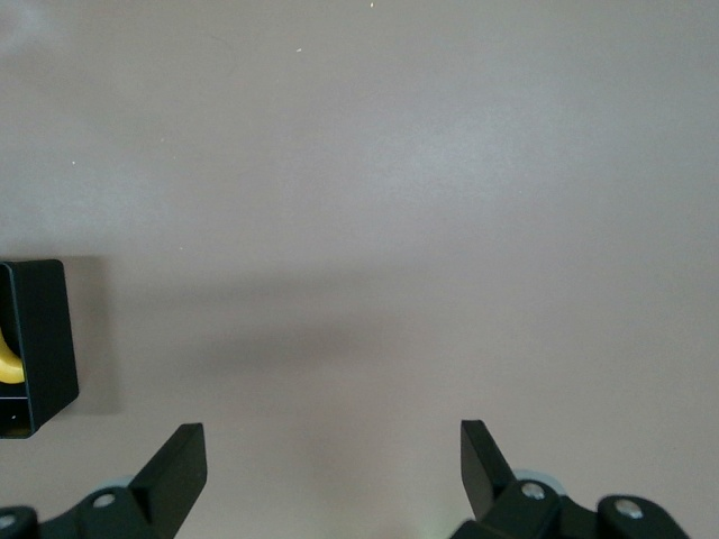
Report the point-to-point distance between the spot at pixel column 544, row 304 and the box at column 39, row 338. Answer in cm. No need to be exact. Return JSON. Answer: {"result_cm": 71}
How far into the scene is the box at column 39, row 338, counting from the camera (cm)? No need to be exact. Return JSON. Answer: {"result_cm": 60}
quick q: the spot at pixel column 617, row 181 under 100 cm from the cam? Return JSON. Answer: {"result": true}
Kindly provide the distance between the spot at pixel column 636, row 325 and the spot at pixel column 675, row 230. Answer in cm. No need to be exact. Return JSON. Answer: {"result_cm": 14}
